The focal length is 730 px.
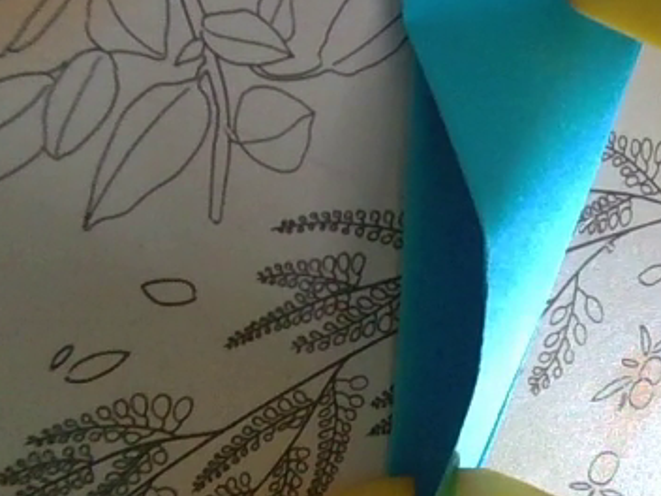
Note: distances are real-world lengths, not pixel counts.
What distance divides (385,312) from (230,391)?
0.81 inches

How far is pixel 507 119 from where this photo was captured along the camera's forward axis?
0.278ft

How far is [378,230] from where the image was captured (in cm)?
8.8

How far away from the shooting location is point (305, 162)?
8.3cm

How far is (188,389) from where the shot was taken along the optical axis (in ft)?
0.270

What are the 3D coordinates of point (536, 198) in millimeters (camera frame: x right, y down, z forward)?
(25, -6, 87)

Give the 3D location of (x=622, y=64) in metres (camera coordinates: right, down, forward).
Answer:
(0.037, -0.023, 0.089)

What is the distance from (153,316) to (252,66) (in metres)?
0.028

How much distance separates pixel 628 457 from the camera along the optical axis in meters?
0.110

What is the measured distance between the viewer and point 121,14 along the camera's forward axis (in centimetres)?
7.4

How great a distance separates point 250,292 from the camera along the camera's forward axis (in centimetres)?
8.3

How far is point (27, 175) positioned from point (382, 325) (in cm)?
4.2

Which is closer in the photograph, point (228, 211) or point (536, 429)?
point (228, 211)

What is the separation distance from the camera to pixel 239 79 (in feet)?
0.259

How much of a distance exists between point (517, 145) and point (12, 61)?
0.054 metres

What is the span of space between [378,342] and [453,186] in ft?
0.070

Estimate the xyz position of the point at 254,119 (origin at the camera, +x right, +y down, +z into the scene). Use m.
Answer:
(-0.008, -0.014, 0.080)

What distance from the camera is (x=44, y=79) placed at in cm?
7.2

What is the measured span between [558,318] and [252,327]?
0.044m

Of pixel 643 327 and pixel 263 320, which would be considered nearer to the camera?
pixel 263 320

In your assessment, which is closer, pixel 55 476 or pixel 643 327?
pixel 55 476
